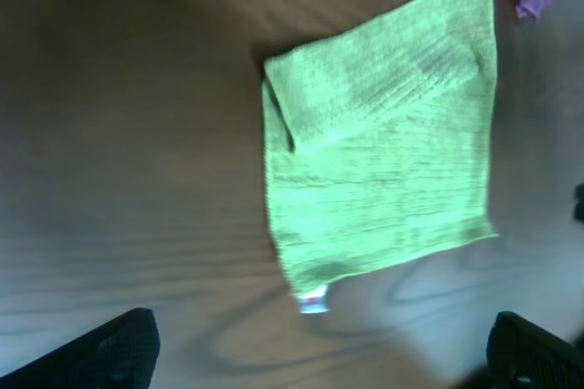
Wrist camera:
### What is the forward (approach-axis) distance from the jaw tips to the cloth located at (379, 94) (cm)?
26.8 cm

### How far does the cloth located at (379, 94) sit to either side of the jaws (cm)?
5.5 cm right

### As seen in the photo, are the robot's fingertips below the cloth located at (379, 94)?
yes

